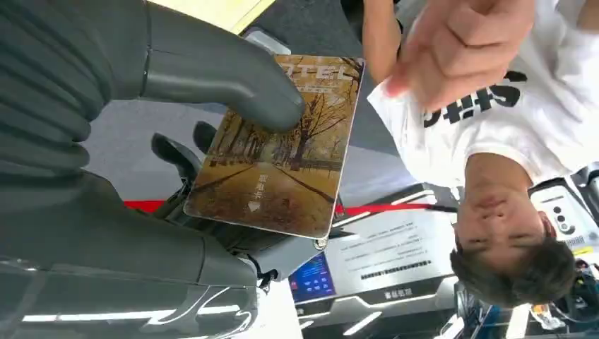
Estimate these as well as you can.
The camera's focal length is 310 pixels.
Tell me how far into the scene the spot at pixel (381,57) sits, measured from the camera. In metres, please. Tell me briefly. Roughly 0.71 metres.
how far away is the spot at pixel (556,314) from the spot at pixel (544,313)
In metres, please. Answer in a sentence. It comes to 0.10 metres.
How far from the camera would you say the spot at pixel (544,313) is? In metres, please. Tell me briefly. Roughly 1.49 metres.
